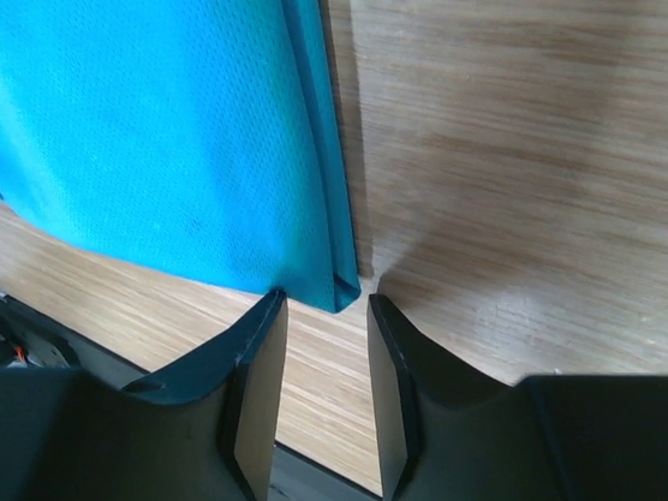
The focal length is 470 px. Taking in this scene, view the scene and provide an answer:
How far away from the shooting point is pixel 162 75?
114mm

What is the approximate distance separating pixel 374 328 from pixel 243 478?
0.053 meters

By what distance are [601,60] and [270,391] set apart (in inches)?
3.76

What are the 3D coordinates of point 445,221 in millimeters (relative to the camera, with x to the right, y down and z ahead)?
(28, -7, 118)

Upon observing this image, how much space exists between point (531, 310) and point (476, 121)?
53 millimetres

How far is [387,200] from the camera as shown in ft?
0.406

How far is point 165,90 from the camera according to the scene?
0.382ft

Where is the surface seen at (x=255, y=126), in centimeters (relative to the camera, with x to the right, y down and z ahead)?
(-1.9, -2.9, 11.1)

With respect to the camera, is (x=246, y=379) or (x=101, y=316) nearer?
(x=246, y=379)

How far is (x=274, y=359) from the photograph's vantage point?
11.7 cm

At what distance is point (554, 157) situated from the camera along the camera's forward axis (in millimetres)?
95

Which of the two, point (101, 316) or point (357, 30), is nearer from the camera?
point (357, 30)

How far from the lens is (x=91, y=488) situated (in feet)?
0.120

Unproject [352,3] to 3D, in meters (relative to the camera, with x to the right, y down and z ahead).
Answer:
(0.004, -0.051, 0.096)

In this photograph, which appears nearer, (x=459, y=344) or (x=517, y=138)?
(x=517, y=138)

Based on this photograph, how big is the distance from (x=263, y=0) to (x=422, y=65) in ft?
0.115

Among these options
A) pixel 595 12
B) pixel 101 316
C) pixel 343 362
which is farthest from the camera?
pixel 101 316

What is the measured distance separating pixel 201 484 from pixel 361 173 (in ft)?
0.272

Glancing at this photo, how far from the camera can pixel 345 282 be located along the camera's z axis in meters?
0.144

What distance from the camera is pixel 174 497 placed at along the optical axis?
55 millimetres

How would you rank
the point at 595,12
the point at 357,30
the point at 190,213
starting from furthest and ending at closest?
1. the point at 190,213
2. the point at 357,30
3. the point at 595,12

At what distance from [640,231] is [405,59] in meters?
0.060

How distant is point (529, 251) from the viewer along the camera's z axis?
112 mm
